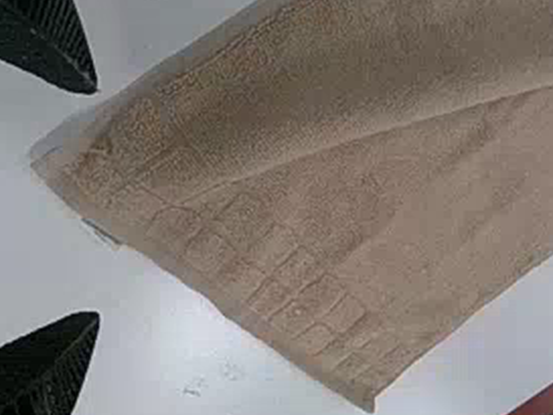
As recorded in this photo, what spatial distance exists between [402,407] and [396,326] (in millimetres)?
118

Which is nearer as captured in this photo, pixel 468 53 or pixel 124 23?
pixel 124 23

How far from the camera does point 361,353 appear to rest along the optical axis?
352 millimetres

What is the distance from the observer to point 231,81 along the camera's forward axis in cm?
22.1

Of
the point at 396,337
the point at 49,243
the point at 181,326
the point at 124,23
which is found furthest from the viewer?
the point at 396,337

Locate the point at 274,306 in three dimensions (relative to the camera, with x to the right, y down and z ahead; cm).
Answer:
(-0.2, 6.8, 30.1)

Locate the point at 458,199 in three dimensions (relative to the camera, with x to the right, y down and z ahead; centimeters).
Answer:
(12.5, -0.6, 30.2)

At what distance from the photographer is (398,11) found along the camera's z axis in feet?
0.751

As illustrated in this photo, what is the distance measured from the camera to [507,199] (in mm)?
313

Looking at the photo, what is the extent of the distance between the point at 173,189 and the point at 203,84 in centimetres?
5.7

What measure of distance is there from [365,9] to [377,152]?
0.083 metres

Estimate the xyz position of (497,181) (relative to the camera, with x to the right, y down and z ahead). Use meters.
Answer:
(0.152, -0.018, 0.302)

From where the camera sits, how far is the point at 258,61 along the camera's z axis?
22.1 centimetres

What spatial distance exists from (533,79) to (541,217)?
118 mm

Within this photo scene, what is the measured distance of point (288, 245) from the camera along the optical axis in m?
0.280

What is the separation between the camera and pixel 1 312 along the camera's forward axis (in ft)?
0.823

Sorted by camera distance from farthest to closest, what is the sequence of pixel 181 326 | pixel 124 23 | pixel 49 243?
pixel 181 326, pixel 49 243, pixel 124 23

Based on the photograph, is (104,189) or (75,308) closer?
(104,189)

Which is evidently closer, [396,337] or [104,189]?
[104,189]

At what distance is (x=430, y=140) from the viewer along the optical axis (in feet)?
0.896

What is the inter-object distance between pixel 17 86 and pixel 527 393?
0.536m

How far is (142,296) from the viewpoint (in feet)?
0.896

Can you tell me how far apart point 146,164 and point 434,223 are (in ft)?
0.646
